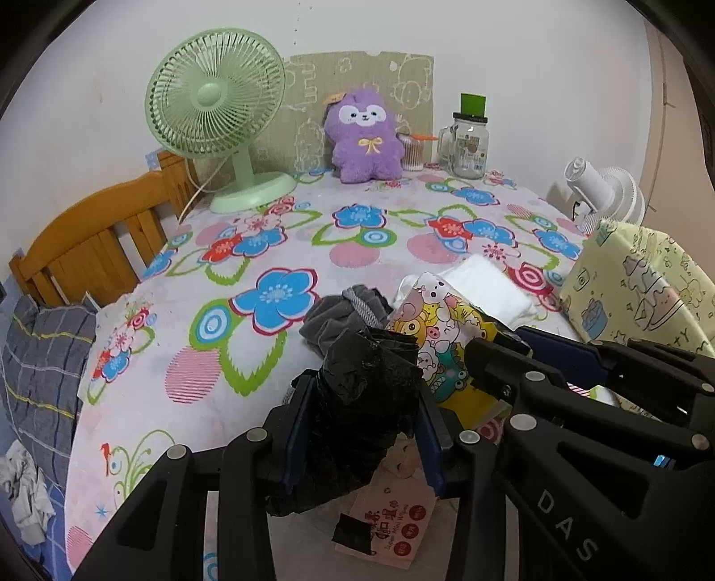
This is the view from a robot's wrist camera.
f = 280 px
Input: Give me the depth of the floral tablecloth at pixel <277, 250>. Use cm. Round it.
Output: 31
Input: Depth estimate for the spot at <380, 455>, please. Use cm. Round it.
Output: 10
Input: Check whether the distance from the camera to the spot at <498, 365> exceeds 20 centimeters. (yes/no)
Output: No
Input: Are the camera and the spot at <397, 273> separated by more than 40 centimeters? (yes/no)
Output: No
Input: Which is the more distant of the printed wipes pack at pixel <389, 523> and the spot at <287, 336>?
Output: spot at <287, 336>
